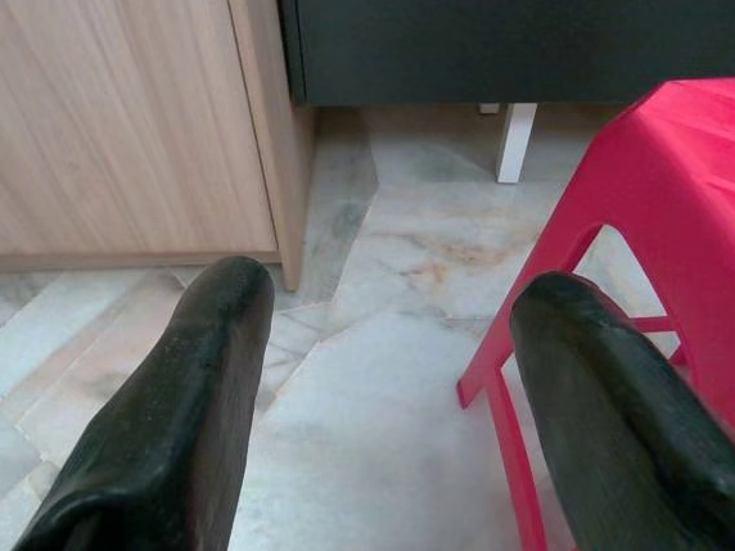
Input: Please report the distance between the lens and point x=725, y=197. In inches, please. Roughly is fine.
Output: It's about 10 in away.
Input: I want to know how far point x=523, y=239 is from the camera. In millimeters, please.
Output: 865 mm.
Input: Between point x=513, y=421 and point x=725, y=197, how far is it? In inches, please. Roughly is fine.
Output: roughly 12 in
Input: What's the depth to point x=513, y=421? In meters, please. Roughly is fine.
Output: Roughly 0.51 m.
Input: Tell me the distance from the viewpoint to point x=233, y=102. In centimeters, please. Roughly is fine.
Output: Looks like 55 cm.
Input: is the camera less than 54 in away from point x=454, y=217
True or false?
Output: true
